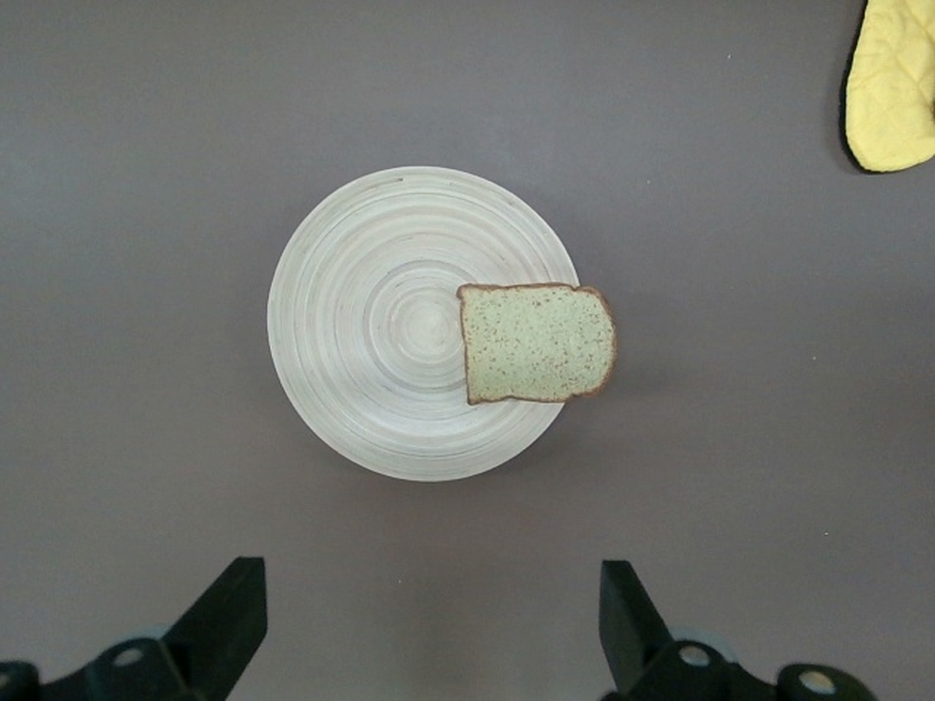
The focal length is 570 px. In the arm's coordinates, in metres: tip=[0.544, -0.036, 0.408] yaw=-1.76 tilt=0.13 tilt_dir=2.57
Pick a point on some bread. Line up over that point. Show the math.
Bread: pixel (541, 342)
Going straight down, the gripper lands at: (481, 338)
Error right in the picture ≈ 0.055 m
Error up in the picture ≈ -0.002 m
Picture right, in the arm's axes = (cos(yaw), sin(yaw)) = (cos(-1.76), sin(-1.76)) = (-0.188, -0.982)
Picture up, in the arm's axes = (-sin(yaw), cos(yaw)) = (0.982, -0.188)
Move = error right × picture right + error up × picture up = 0.055 × (-0.188, -0.982) + (-0.002) × (0.982, -0.188) = (-0.012, -0.054) m
Goal = tip + move = (0.544, -0.036) + (-0.012, -0.054) = (0.532, -0.090) m
Length of the move = √((-0.012)² + (-0.054)²) = 0.055 m
Lined up before moving (within 0.02 m)? 0.055 ≥ 0.02, so no
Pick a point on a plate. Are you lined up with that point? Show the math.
Plate: pixel (365, 313)
Going straight down, the gripper lands at: (481, 338)
Error right in the picture ≈ -0.114 m
Error up in the picture ≈ 0.022 m
Picture right, in the arm's axes = (cos(yaw), sin(yaw)) = (cos(-1.76), sin(-1.76)) = (-0.188, -0.982)
Picture up, in the arm's axes = (-sin(yaw), cos(yaw)) = (0.982, -0.188)
Move = error right × picture right + error up × picture up = -0.114 × (-0.188, -0.982) + 0.022 × (0.982, -0.188) = (0.043, 0.108) m
Goal = tip + move = (0.544, -0.036) + (0.043, 0.108) = (0.587, 0.072) m
Length of the move = √(0.043² + 0.108²) = 0.116 m
Lined up (within 0.02 m)? 0.116 ≥ 0.02, so no
